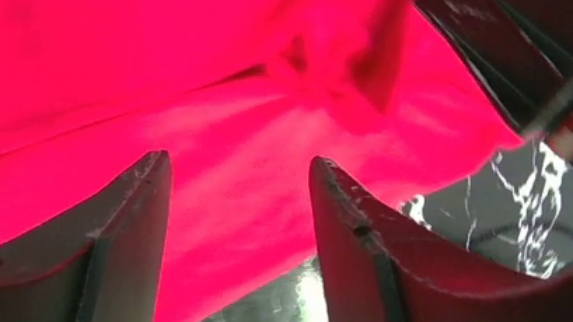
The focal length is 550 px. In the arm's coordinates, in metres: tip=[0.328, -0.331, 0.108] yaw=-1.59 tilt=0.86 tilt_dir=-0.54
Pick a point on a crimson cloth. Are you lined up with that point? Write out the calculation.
Crimson cloth: pixel (35, 9)
Spot straight below the gripper: (134, 119)
Error right in the image ≈ -0.037 m
Error up in the image ≈ 0.044 m
Image right, in the arm's axes = (cos(yaw), sin(yaw)) = (cos(-1.59), sin(-1.59)) = (-0.019, -1.000)
Image up, in the arm's axes = (-sin(yaw), cos(yaw)) = (1.000, -0.019)
Move = error right × image right + error up × image up = -0.037 × (-0.019, -1.000) + 0.044 × (1.000, -0.019) = (0.045, 0.036) m
Target = tip + move = (0.328, -0.331) + (0.045, 0.036) = (0.373, -0.295) m
Distance to move = √(0.045² + 0.036²) = 0.058 m
Lined up (within 0.02 m)? 0.058 ≥ 0.02, so no
